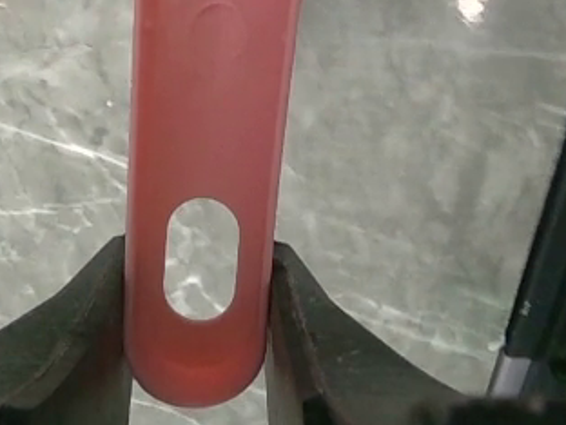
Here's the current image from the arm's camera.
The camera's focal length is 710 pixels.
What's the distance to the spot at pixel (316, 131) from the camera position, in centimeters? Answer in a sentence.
The spot at pixel (316, 131) is at a depth of 22.2 centimeters.
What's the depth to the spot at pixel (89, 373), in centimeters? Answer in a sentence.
The depth of the spot at pixel (89, 373) is 8.7 centimeters.
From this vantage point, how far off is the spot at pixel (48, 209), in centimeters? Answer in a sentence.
The spot at pixel (48, 209) is at a depth of 25.3 centimeters.
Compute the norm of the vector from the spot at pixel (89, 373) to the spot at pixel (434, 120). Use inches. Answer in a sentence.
As the crow flies, the spot at pixel (89, 373) to the spot at pixel (434, 120) is 6.0 inches.
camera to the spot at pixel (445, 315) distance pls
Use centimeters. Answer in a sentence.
Measured from the camera, the spot at pixel (445, 315) is 27.3 centimeters away.
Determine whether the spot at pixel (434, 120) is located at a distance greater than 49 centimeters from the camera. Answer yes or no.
no
